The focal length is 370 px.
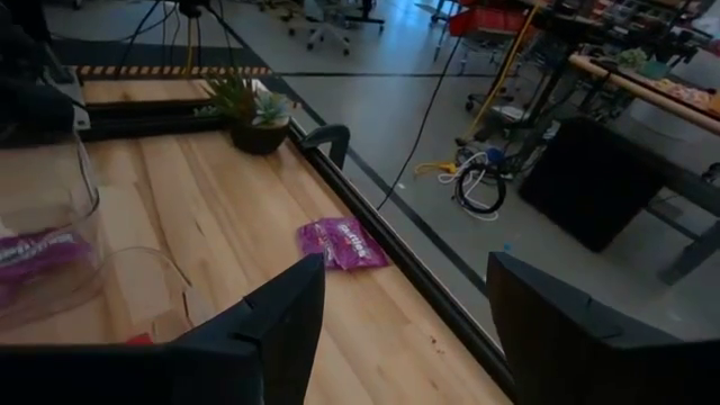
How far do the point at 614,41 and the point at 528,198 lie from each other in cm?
127.4

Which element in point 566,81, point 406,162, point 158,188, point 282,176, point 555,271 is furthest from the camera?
point 566,81

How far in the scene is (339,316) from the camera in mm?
397

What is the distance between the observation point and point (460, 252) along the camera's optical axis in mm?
1882

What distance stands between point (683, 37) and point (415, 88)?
203.0 centimetres

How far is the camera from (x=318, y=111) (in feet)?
8.90

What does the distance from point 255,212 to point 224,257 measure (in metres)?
0.09

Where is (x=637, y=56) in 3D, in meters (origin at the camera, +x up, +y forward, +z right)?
(0.907, 2.223, 1.683)

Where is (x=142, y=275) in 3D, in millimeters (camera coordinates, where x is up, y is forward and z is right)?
(-71, 372, -224)

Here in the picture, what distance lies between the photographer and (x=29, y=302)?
323mm

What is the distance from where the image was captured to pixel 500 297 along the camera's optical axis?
0.09 meters

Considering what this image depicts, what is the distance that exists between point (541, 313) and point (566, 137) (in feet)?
8.29

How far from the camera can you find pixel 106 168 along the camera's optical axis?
0.47 meters

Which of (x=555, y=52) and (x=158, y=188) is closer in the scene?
(x=158, y=188)

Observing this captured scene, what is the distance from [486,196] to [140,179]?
218.6cm

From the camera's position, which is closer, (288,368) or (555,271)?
(288,368)

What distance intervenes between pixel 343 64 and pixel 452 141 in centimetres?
141.6

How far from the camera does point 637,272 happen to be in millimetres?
2153

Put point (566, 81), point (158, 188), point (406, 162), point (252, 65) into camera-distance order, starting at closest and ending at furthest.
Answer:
point (158, 188) < point (406, 162) < point (566, 81) < point (252, 65)

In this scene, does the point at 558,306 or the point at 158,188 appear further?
the point at 158,188

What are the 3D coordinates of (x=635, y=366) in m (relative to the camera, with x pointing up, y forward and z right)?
(-0.023, 0.052, 0.039)

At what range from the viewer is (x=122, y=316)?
335 mm

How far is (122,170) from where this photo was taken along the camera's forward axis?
476 millimetres
